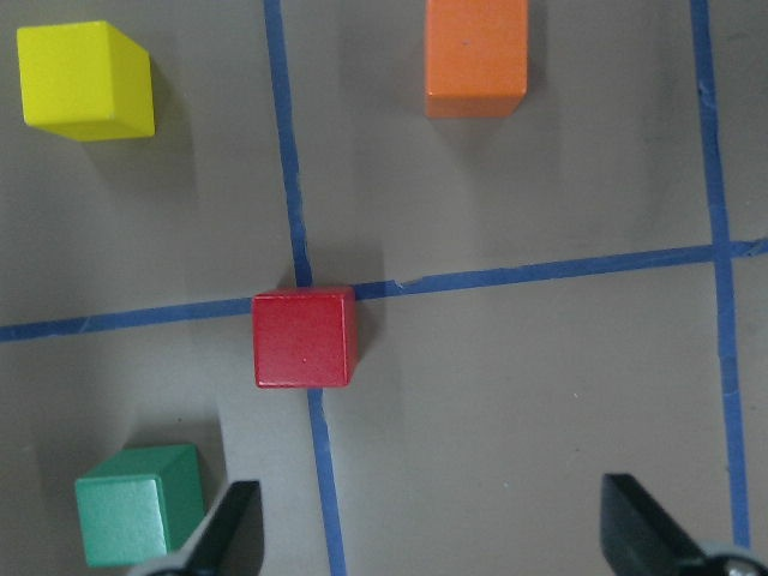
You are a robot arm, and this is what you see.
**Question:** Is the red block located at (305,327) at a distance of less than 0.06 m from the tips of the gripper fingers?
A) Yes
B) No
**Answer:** B) No

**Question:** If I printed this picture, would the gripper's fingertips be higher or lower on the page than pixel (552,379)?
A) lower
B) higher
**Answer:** A) lower

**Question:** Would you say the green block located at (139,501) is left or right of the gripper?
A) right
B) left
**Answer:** B) left

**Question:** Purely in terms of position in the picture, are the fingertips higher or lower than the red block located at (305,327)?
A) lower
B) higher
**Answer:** A) lower

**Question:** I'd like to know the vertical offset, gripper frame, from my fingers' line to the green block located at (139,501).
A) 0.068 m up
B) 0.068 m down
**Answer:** B) 0.068 m down

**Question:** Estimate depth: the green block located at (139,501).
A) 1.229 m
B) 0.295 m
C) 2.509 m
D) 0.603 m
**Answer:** B) 0.295 m

